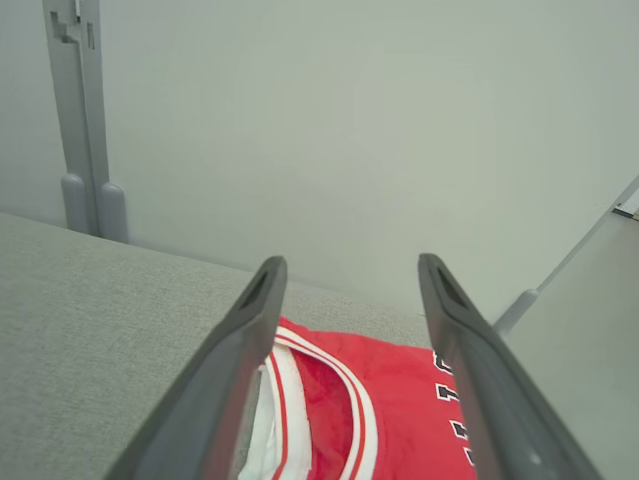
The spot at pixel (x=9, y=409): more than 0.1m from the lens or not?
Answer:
yes
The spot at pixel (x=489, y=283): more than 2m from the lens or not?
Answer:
no
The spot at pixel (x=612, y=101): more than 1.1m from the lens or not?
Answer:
no
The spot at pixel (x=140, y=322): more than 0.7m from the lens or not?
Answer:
no
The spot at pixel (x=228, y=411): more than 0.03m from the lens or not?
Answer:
yes
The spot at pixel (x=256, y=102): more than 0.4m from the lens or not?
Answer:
yes
